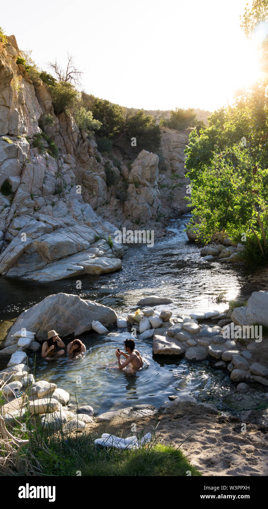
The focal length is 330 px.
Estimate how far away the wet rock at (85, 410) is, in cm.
650.8
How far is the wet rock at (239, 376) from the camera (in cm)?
744.9
